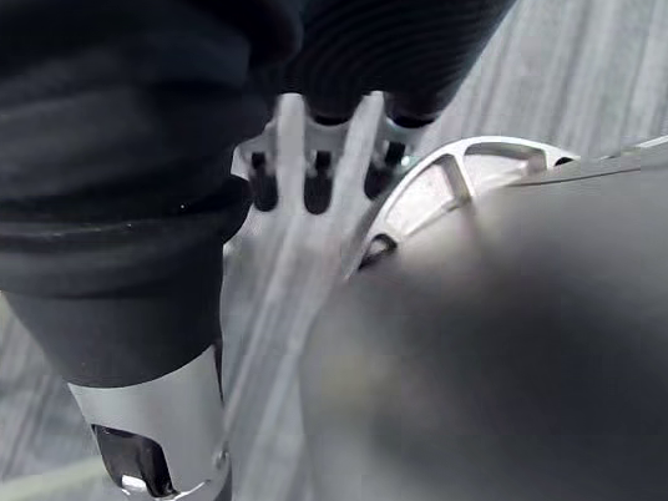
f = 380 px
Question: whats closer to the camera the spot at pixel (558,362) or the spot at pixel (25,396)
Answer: spot at pixel (558,362)

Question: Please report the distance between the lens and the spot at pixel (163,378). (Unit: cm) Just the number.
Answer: 6

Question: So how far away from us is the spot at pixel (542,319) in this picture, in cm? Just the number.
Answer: 9

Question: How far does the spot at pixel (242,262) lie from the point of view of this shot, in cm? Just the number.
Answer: 67

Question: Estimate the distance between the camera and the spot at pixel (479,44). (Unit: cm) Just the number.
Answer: 7

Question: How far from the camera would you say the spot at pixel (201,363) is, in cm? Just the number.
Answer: 7

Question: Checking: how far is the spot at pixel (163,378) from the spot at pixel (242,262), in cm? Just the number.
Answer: 62

